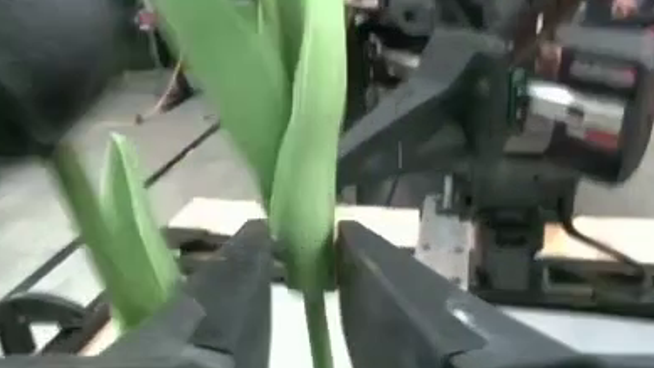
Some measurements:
- lens-to-spot at 69,261 distance: 2288 mm
- the spot at 316,254 depth: 113 mm
- d(the spot at 444,348, the spot at 59,91): 94 mm
- the spot at 59,91 z distance from camera: 112 mm
- lens-to-spot at 168,182 distance: 3027 mm
- point-to-point distance the spot at 168,182–the spot at 316,254: 3050 mm
